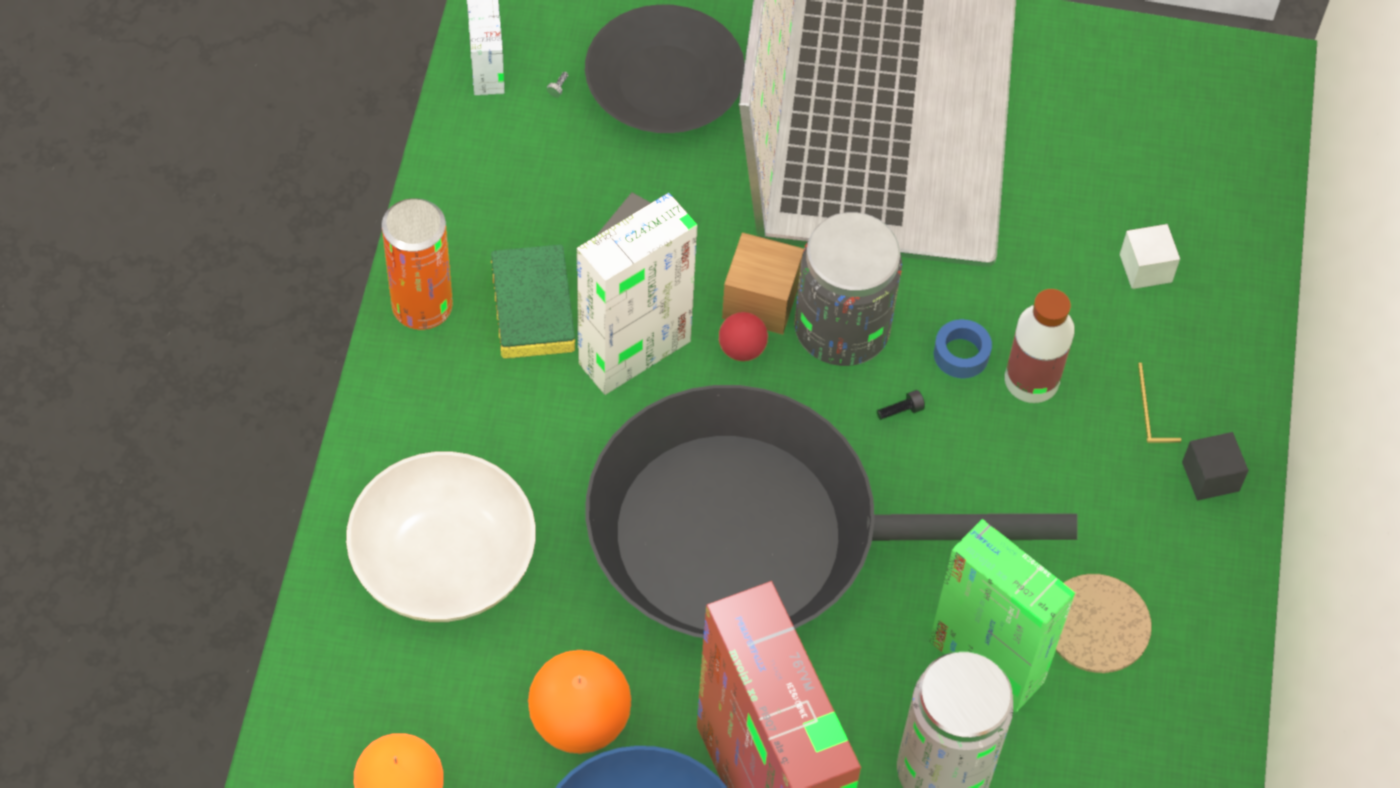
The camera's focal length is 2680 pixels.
Measured in 3D, the distance from the bottle at 1040,348 to the spot at 963,744 is 39 centimeters.
Of the bolt at 556,86 and the jar at 956,723, the camera is closer to the jar.
The distance from the camera to the spot at 610,780 is 212 centimeters.
The box at 636,293 appears at a camera distance of 221 centimeters.
The bottle at 1040,348 is at a depth of 226 centimeters.
In this photo, of the spot at 910,761 and the spot at 652,98, the more distant one is the spot at 652,98.
The distance from the camera to the spot at 721,347 exceeds that to the spot at 963,744 by 31 centimeters.
